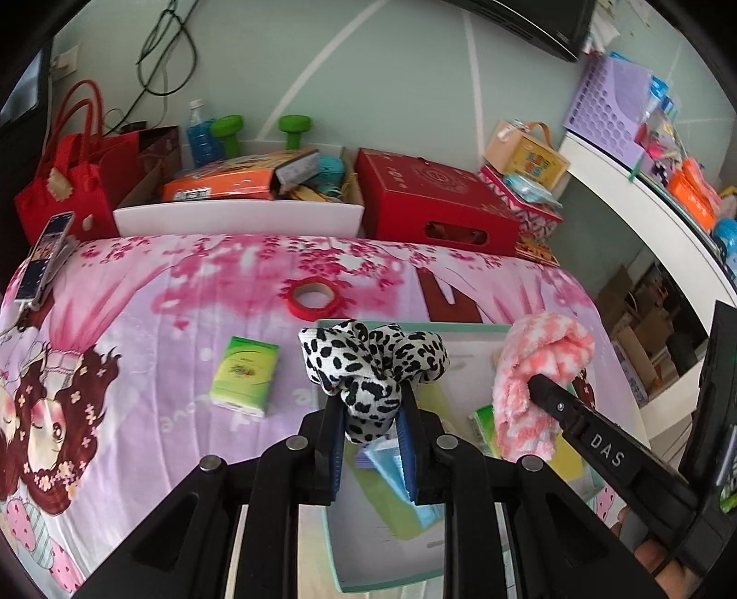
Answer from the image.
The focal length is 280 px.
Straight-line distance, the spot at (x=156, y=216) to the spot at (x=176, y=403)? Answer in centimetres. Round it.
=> 29cm
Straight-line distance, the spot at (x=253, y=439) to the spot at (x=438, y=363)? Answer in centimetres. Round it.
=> 16cm
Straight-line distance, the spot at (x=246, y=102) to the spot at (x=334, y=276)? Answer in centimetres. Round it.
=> 49cm
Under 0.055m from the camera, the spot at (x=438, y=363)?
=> no
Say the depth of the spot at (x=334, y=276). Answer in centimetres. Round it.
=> 34cm
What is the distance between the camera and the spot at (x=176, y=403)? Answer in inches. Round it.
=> 8in
